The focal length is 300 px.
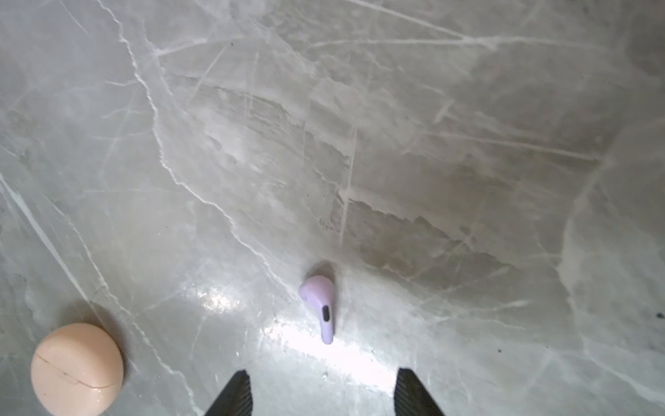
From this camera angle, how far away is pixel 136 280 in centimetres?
16.2

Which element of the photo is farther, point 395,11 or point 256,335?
point 256,335

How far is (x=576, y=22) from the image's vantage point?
0.13 m

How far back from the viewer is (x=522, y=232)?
0.441 feet

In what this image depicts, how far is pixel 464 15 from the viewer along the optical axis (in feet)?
0.43

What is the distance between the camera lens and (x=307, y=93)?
0.14m

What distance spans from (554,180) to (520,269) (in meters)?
0.04

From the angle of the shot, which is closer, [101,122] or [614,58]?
[614,58]

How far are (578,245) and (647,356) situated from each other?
0.172 feet

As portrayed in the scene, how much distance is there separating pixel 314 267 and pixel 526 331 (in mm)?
99

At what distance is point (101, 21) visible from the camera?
0.496 feet

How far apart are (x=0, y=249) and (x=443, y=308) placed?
0.843 feet

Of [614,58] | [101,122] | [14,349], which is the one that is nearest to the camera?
[614,58]

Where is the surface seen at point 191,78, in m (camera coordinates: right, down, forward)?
(-0.071, -0.060, 0.148)

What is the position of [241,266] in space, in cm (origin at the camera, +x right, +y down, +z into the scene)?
(-4.7, 2.8, 15.3)

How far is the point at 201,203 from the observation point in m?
0.15

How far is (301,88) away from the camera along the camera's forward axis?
14.1 centimetres

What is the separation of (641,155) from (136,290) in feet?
0.80

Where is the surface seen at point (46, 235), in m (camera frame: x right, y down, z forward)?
(-0.168, 0.015, 0.167)

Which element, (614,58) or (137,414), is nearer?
(614,58)

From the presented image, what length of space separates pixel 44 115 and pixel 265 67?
0.13 meters

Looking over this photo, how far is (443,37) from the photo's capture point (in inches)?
5.20

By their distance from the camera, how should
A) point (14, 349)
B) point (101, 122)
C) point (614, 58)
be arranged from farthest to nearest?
point (14, 349), point (101, 122), point (614, 58)
